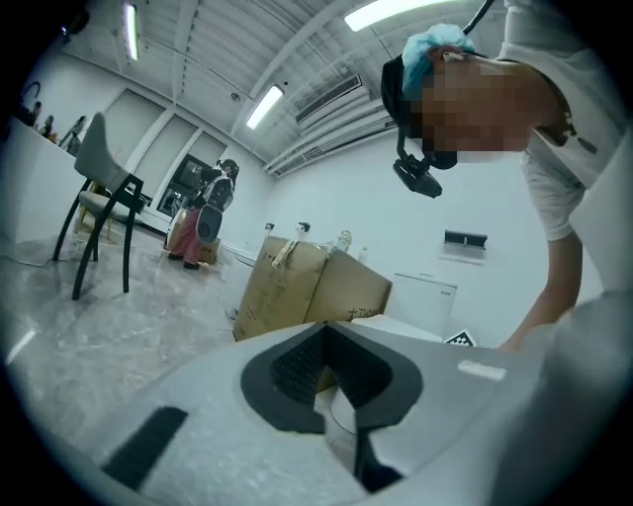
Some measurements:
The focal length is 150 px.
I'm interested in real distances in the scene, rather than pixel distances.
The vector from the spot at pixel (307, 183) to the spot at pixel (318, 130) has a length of 92 centimetres.
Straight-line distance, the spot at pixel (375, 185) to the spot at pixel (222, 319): 188 centimetres.
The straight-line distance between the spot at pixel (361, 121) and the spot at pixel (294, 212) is 172 centimetres.
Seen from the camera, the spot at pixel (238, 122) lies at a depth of 226 centimetres.
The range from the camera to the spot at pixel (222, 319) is 86 centimetres.
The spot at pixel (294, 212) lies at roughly 248 centimetres from the camera.
